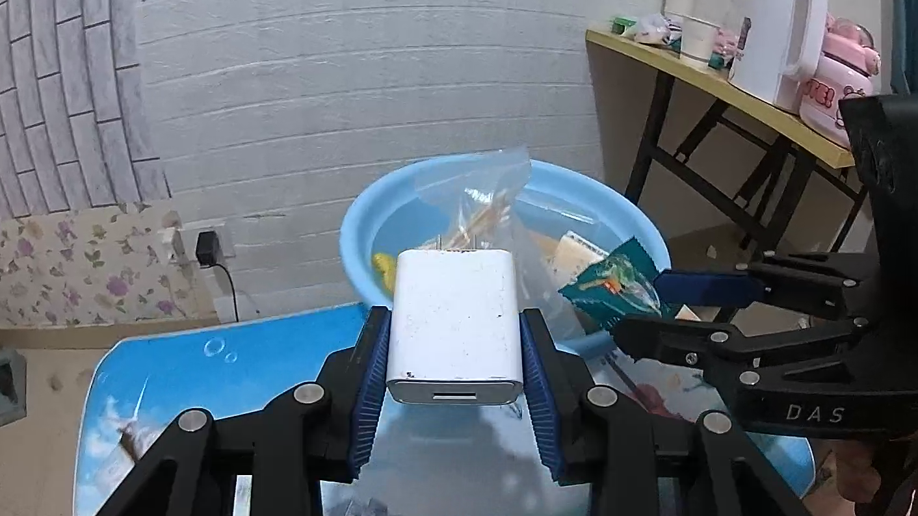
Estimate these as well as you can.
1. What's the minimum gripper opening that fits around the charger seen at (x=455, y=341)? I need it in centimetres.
roughly 4 cm
